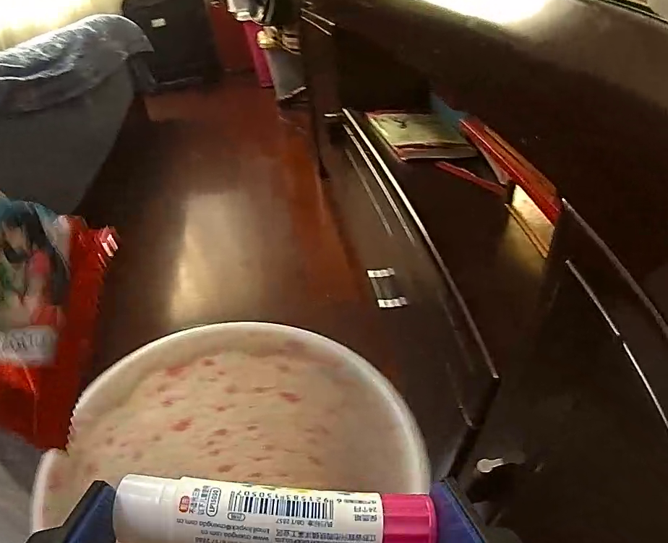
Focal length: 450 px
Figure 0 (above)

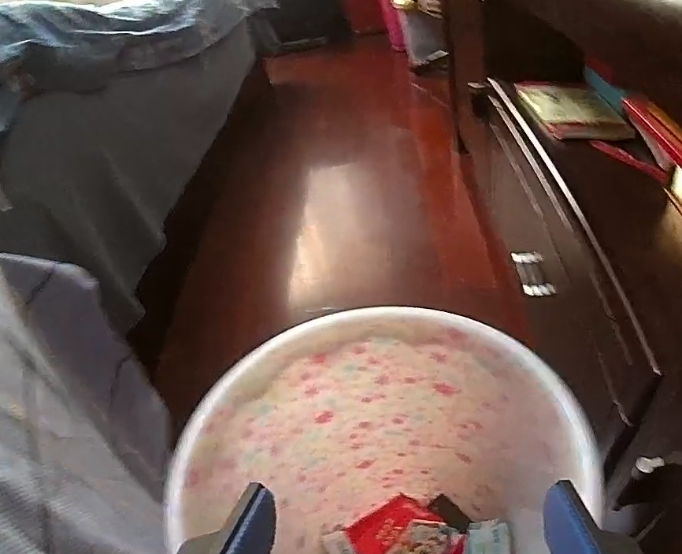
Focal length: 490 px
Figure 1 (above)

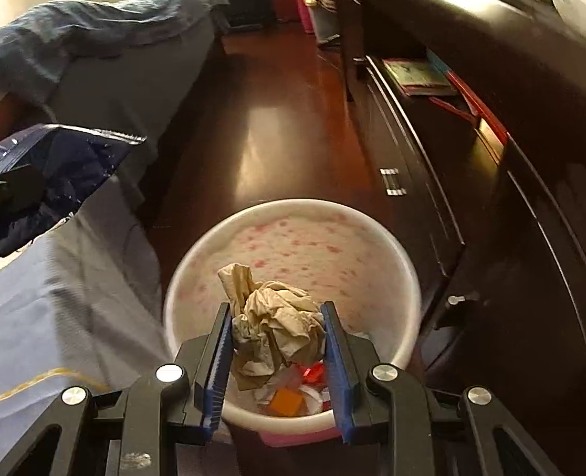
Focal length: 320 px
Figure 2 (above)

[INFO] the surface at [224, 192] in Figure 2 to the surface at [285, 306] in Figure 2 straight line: 94.1 cm
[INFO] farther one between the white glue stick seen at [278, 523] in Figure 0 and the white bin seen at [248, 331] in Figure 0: the white bin
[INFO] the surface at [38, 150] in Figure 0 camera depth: 84.4 cm
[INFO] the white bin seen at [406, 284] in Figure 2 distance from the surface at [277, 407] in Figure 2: 26.9 cm
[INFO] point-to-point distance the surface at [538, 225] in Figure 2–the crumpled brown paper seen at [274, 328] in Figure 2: 19.8 cm
